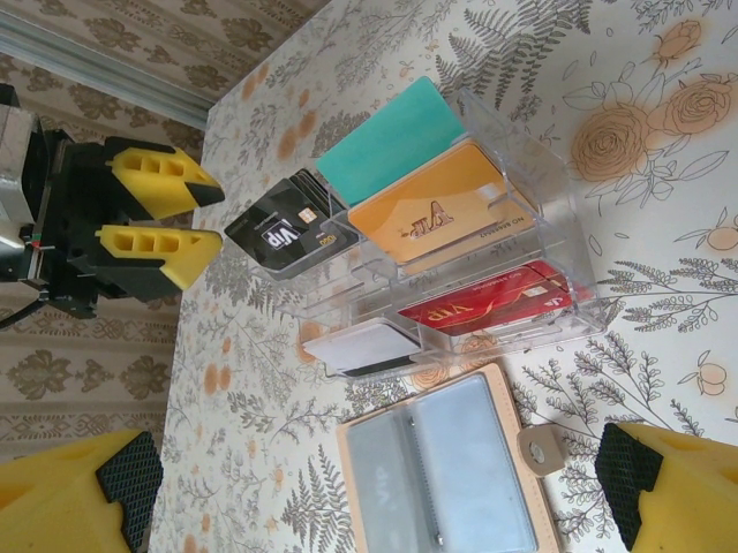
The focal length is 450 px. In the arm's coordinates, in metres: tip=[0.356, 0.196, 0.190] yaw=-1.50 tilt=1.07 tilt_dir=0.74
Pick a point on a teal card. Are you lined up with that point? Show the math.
Teal card: pixel (416, 127)
Spot straight below the gripper: (661, 430)
Error right in the picture ≈ -0.046 m
Error up in the picture ≈ 0.140 m
Picture right, in the arm's axes = (cos(yaw), sin(yaw)) = (cos(-1.50), sin(-1.50)) = (0.071, -0.997)
Picture up, in the arm's axes = (-sin(yaw), cos(yaw)) = (0.997, 0.071)
Move = error right × picture right + error up × picture up = -0.046 × (0.071, -0.997) + 0.140 × (0.997, 0.071) = (0.136, 0.056) m
Target = tip + move = (0.356, 0.196) + (0.136, 0.056) = (0.492, 0.252) m
Length of the move = √(0.136² + 0.056²) = 0.147 m
Lined up (within 0.02 m)? 0.147 ≥ 0.02, so no
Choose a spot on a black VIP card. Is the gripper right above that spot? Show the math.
Black VIP card: pixel (283, 230)
Spot straight below the gripper: (661, 430)
Error right in the picture ≈ -0.166 m
Error up in the picture ≈ 0.126 m
Picture right, in the arm's axes = (cos(yaw), sin(yaw)) = (cos(-1.50), sin(-1.50)) = (0.071, -0.997)
Picture up, in the arm's axes = (-sin(yaw), cos(yaw)) = (0.997, 0.071)
Move = error right × picture right + error up × picture up = -0.166 × (0.071, -0.997) + 0.126 × (0.997, 0.071) = (0.114, 0.174) m
Target = tip + move = (0.356, 0.196) + (0.114, 0.174) = (0.470, 0.370) m
Length of the move = √(0.114² + 0.174²) = 0.208 m
Lined up (within 0.02 m)? 0.208 ≥ 0.02, so no
